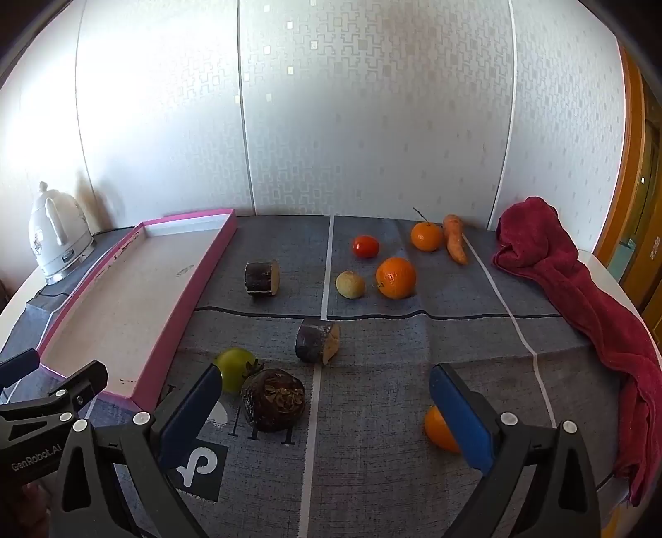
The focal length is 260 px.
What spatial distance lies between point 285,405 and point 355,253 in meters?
0.194

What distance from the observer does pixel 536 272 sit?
0.823 ft

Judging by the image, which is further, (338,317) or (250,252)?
(250,252)

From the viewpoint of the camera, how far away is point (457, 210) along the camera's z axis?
1.164 ft

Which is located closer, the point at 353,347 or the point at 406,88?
the point at 353,347

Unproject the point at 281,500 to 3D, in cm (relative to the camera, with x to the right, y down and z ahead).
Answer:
(-2.6, 12.6, 11.0)

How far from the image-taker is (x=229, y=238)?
32.5cm

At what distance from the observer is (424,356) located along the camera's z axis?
182 mm

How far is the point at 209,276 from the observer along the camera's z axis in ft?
0.876

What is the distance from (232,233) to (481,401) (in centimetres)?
34.5

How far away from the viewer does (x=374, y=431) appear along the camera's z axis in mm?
146

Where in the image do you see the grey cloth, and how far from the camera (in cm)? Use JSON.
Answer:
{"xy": [372, 373], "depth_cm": 17.9}

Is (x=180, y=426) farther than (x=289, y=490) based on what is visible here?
No

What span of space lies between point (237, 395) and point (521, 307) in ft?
0.970

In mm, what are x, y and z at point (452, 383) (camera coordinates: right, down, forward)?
(49, 37, 85)

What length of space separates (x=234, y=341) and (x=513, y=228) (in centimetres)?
38.0

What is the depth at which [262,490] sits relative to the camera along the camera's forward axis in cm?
11.4

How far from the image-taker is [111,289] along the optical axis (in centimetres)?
25.5
